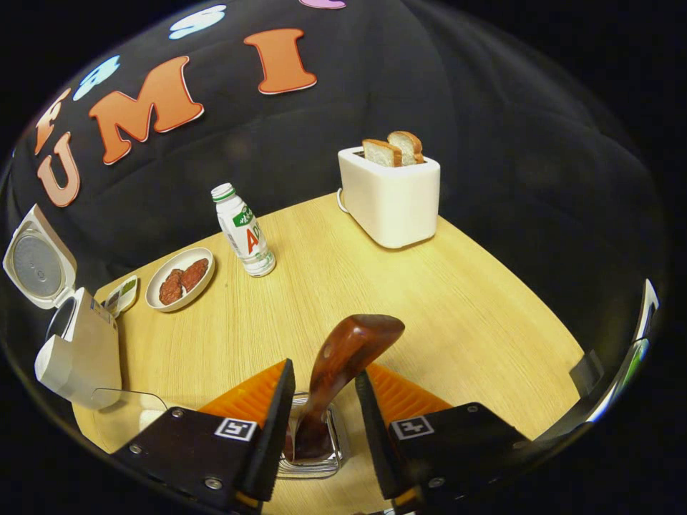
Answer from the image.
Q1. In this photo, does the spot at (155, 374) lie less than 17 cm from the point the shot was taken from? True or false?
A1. False

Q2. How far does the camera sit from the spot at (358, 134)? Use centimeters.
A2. 61.0 cm

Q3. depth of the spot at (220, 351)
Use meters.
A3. 0.283 m

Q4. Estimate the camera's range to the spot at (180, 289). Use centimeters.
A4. 40.5 cm

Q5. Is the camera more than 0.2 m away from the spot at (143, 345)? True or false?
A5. True

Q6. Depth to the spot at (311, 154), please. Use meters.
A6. 0.612 m

